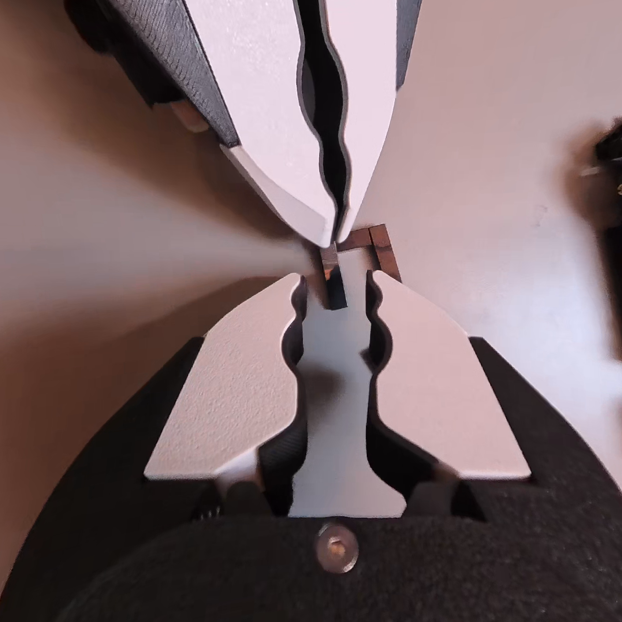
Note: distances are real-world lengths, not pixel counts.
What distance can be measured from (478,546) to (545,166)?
177 millimetres

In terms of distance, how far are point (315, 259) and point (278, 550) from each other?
12.5 centimetres

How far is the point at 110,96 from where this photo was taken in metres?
0.160

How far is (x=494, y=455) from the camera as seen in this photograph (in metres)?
0.064

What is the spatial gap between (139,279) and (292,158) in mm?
93

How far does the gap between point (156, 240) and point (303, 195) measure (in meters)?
0.079

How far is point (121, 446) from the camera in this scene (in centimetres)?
7.1

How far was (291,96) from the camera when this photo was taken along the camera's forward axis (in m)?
0.098

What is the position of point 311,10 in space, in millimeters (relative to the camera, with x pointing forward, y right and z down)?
(93, 1, -80)

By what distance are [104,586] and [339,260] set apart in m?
0.133

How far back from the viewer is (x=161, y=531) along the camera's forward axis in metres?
0.058

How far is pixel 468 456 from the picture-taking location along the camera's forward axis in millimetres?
64

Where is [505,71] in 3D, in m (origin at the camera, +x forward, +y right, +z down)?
(0.160, 0.095, -0.116)

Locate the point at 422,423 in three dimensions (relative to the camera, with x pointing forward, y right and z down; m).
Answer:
(0.071, 0.023, 0.023)

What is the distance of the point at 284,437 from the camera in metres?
0.071

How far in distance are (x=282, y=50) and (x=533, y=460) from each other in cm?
11.1

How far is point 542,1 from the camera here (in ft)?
0.523

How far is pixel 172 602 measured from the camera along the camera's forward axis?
0.047m
